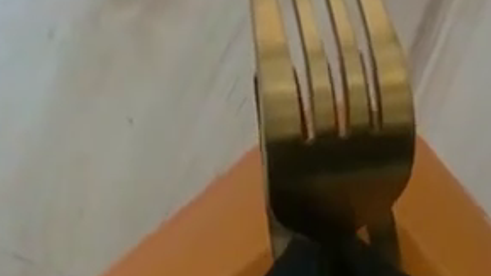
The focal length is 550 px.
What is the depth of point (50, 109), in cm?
19.0
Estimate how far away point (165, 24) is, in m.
0.188
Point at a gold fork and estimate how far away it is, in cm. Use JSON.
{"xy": [335, 142], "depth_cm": 9.3}
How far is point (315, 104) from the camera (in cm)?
9.2
